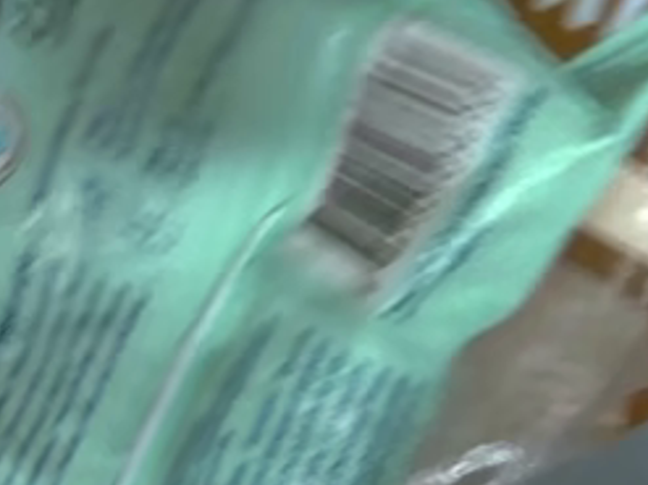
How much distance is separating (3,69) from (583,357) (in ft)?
0.261

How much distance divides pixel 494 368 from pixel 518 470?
1.8cm

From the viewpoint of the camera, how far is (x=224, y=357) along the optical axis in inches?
3.86

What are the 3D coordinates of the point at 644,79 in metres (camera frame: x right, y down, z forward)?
(0.035, -0.018, 0.097)

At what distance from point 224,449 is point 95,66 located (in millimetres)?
48

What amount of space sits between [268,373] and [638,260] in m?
0.045

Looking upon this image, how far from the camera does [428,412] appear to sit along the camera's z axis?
99 millimetres

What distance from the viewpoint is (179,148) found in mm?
99

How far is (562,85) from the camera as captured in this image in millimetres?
95

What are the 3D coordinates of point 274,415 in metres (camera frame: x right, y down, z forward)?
(-0.006, 0.020, 0.096)

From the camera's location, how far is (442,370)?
0.320 ft

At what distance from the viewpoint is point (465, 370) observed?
3.94 inches

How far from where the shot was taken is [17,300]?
10.5 cm

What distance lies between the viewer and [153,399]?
0.330 ft

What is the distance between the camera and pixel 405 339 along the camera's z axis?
94mm

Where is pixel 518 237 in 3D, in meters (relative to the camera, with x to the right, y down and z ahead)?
(0.021, 0.000, 0.094)

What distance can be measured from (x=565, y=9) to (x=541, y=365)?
4.1cm

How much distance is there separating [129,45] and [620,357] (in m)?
0.070
